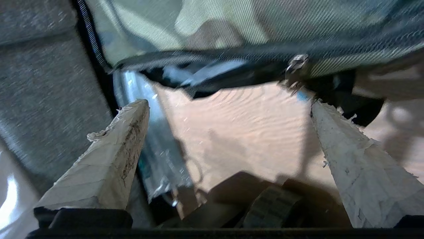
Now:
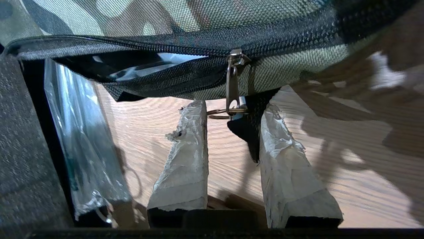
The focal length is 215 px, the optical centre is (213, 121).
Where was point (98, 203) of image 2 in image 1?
[166, 189]
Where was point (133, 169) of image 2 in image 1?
[193, 158]
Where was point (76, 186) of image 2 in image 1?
[146, 175]
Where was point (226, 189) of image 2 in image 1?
[284, 174]
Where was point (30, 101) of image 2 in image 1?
[106, 104]
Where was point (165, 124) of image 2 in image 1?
[220, 116]
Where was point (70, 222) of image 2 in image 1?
[144, 205]
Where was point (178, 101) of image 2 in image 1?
[231, 94]
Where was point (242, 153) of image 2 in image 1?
[299, 138]
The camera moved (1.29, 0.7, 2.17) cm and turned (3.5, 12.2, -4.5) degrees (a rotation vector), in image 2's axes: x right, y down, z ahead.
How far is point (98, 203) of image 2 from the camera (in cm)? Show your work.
Same point in image 1: (166, 189)
Lens distortion: small
Without the rotation = (166, 189) rotated by (-3.5, -12.2, 4.5) degrees = (107, 203)
Shift in x = 107 - 98 = 9 px, too small to triangulate
Depth ≈ 55.9 cm
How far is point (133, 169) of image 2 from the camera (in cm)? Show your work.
Same point in image 1: (193, 158)
Lens distortion: small
Without the rotation = (193, 158) rotated by (-3.5, -12.2, 4.5) degrees = (141, 170)
Shift in x = 141 - 133 = 8 px, too small to triangulate
Depth ≈ 52.6 cm
